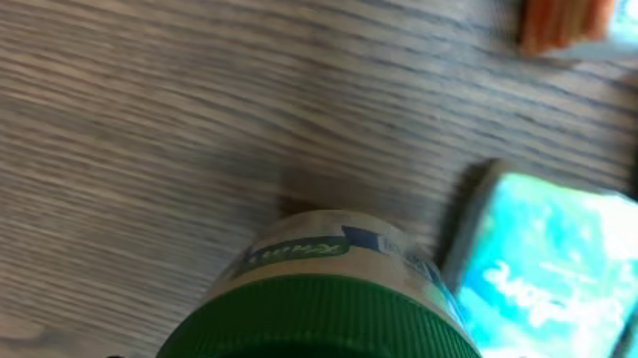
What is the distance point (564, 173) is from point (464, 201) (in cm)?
3.4

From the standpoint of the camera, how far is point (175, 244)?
188 millimetres

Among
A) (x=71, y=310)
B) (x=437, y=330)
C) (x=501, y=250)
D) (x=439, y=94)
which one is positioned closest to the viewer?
(x=437, y=330)

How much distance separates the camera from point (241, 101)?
17.7 cm

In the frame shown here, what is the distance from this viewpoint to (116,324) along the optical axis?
19.7 centimetres

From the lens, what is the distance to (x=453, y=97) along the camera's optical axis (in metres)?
0.171

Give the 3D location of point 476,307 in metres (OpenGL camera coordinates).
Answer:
(0.049, -0.040, -0.155)

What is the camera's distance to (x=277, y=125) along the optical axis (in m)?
0.177

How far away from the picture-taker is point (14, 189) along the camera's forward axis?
0.623 feet

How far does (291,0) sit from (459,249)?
9.9cm

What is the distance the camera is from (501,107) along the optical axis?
0.557 ft

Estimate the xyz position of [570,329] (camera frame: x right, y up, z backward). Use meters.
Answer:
(0.075, -0.045, -0.150)

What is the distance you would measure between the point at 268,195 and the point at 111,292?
0.076m

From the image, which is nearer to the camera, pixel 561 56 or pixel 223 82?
pixel 561 56

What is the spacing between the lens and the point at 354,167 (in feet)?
0.582

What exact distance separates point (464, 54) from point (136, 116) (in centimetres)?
11.5

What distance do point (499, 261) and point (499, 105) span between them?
2.07 inches

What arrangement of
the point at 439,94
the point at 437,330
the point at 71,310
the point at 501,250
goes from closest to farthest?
the point at 437,330
the point at 501,250
the point at 439,94
the point at 71,310

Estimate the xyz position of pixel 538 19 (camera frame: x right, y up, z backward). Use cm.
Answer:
(6.3, 4.6, -15.0)

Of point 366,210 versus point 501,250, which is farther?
point 366,210

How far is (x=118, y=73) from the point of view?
17.9cm

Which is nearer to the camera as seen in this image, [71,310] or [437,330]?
[437,330]

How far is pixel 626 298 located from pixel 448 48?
93mm
